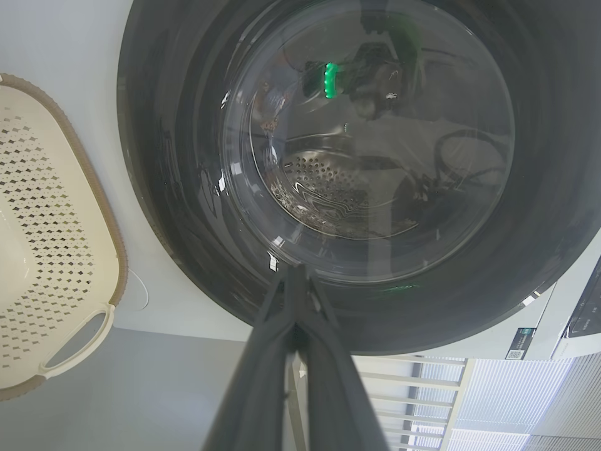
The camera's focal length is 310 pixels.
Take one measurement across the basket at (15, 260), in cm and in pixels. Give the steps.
Actual span ≈ 30.7 cm
Endpoints: (15, 77), (15, 396)
Span in pixels = 396 − 77 = 319 px
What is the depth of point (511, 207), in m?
0.289
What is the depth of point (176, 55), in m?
0.262
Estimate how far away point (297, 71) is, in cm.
29.3
